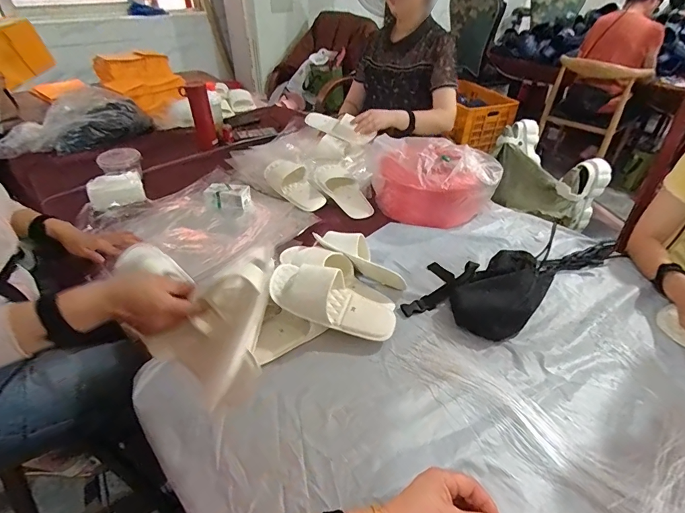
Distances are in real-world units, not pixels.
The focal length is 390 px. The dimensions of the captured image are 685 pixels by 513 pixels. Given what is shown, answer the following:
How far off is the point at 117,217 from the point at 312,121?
28.47 inches

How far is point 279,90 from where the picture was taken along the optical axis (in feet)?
7.941

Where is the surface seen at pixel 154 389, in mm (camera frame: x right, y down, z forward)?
(-304, 215, 629)

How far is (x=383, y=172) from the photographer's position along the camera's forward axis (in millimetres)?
973

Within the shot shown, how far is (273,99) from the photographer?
240.2 centimetres

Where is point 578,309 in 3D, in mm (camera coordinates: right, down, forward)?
(452, 102, 745)

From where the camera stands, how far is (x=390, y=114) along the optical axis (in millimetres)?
1225

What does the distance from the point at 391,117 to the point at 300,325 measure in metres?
0.801

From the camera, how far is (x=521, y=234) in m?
0.944

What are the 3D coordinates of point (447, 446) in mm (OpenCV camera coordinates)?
(146, 265, 542)

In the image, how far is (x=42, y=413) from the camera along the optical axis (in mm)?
688

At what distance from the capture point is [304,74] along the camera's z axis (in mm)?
2360

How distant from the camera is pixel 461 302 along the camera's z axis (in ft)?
2.384

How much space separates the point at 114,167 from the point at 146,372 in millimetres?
714

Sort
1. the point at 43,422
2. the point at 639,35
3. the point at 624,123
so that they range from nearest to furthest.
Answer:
the point at 43,422
the point at 639,35
the point at 624,123

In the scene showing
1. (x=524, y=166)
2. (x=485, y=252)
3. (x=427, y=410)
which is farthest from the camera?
(x=524, y=166)

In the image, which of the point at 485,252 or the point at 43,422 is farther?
the point at 485,252

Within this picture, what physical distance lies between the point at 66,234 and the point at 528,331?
98.1cm

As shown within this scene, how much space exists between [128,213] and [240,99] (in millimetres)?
909

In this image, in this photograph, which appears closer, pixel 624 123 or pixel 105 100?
pixel 105 100

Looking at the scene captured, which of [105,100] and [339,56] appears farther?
[339,56]

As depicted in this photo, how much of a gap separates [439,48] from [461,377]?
1.167m

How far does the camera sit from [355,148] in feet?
4.130
